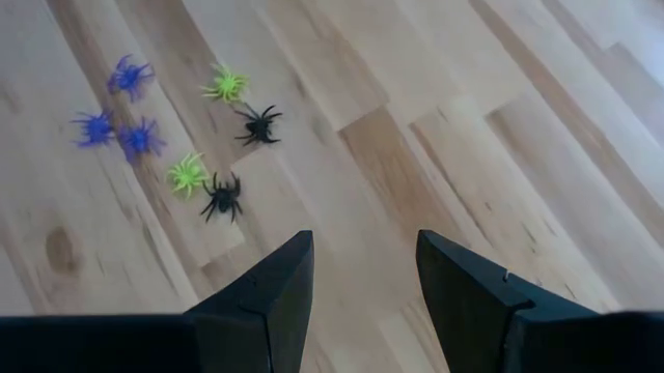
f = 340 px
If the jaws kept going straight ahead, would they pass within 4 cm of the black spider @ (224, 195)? No.
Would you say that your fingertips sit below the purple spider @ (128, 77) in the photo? Yes.
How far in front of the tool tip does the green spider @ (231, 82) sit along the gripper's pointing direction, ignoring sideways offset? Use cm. 15.2 cm.
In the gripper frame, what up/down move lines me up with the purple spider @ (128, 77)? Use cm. 4.5 cm up.
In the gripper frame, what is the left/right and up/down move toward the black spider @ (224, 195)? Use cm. 8.8 cm left and 2.9 cm down.
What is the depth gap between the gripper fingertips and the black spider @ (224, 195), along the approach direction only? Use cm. 11.2 cm.
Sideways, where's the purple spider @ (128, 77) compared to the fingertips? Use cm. 16.4 cm left.
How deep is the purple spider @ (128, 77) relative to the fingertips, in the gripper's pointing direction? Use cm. 15.8 cm.
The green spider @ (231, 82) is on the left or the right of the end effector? Left.
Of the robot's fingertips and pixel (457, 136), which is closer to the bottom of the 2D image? The robot's fingertips.
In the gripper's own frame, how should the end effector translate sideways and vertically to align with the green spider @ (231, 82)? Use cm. 8.7 cm left and 4.1 cm up.
